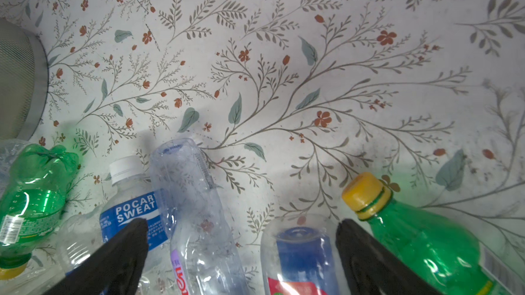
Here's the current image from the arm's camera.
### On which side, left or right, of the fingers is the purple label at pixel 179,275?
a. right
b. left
b

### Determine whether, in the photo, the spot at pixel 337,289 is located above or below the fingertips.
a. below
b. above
a

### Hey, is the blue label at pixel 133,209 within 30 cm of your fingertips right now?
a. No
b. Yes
b

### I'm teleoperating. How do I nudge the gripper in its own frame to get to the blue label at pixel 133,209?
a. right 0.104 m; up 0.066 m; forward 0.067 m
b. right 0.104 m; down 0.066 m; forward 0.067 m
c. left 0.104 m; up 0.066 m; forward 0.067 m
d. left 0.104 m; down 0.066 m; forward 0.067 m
d

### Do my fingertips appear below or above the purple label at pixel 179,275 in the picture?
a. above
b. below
a

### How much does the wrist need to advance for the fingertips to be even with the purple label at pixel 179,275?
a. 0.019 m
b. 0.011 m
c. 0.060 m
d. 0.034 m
d

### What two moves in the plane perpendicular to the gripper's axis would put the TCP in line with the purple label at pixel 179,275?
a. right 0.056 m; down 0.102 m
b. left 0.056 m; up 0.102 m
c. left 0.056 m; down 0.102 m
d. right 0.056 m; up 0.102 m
c

